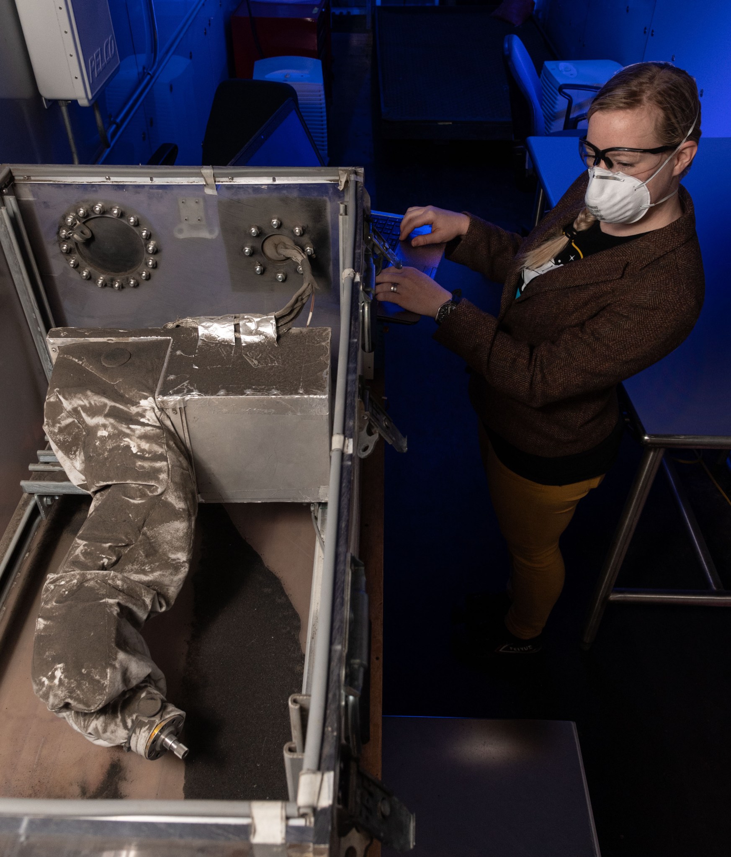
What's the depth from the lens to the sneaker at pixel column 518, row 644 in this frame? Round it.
The z-distance from the camera to the sneaker at pixel column 518, row 644 is 8 feet.

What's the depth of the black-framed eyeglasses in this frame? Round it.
The z-distance from the camera to the black-framed eyeglasses is 5 feet.

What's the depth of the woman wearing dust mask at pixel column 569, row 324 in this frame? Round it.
The z-distance from the camera to the woman wearing dust mask at pixel column 569, row 324 is 6 feet.

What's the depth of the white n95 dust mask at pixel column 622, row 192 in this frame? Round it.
The z-distance from the camera to the white n95 dust mask at pixel column 622, row 192 is 5 feet.

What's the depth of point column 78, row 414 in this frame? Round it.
The z-distance from the camera to point column 78, row 414 is 5 feet.

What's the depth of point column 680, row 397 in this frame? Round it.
The z-distance from the camera to point column 680, row 397 is 7 feet.

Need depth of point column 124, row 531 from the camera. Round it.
The distance from the camera to point column 124, row 531 comes out to 5 feet.

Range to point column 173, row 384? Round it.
The distance between the lens and point column 173, row 384 is 5 feet.

